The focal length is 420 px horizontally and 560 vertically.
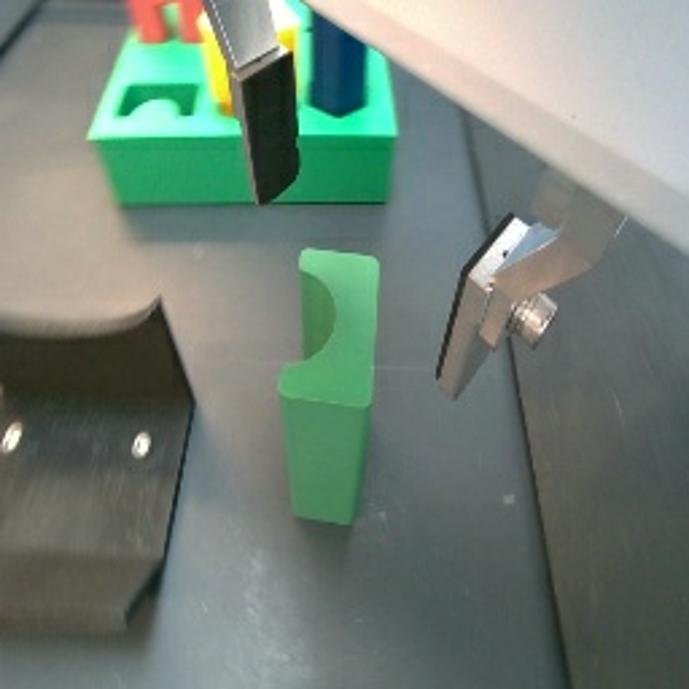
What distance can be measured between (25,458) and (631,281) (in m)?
0.356

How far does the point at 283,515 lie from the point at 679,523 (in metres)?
0.191

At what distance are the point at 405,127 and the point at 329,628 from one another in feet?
1.115

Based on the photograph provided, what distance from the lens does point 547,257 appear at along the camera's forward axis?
0.316ft

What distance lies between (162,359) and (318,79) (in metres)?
0.196

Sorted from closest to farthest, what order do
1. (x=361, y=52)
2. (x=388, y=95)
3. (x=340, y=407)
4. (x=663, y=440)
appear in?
(x=340, y=407) < (x=663, y=440) < (x=361, y=52) < (x=388, y=95)

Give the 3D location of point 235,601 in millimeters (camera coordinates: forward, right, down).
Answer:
(217, -52, 100)

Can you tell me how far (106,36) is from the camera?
0.475m

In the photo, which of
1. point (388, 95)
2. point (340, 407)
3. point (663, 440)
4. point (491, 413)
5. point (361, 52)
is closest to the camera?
point (340, 407)

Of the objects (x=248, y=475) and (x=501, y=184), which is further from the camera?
(x=501, y=184)

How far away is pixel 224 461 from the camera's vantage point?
0.823 ft

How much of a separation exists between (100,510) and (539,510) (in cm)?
24.4

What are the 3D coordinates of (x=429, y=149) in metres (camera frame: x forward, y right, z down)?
(0.395, 0.087, -0.138)

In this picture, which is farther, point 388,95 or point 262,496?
point 388,95

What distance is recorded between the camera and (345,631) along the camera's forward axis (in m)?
0.212

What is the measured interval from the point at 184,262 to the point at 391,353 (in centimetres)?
16.6

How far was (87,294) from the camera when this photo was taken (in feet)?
1.001

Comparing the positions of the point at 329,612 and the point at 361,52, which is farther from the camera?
the point at 361,52

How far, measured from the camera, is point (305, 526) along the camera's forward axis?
0.235 metres

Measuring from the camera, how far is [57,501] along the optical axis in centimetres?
23.0

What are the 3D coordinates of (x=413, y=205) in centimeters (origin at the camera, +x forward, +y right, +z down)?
(35.8, 6.5, -8.9)

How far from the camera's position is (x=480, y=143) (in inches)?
14.91

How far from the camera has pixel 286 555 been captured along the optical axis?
228 mm
